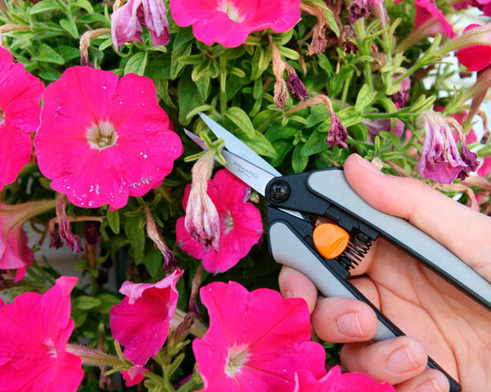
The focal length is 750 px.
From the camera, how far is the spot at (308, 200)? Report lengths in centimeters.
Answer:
Around 34.3 cm.
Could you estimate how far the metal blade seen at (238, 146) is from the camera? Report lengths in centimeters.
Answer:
Around 34.6 cm.
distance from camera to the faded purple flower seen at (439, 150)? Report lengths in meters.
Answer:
Around 0.336 m.
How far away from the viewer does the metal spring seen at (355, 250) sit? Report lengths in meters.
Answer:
Around 0.343 m.
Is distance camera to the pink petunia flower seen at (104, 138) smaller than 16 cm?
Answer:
No.
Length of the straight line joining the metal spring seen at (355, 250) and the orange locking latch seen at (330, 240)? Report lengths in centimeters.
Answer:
Around 1.8 cm.
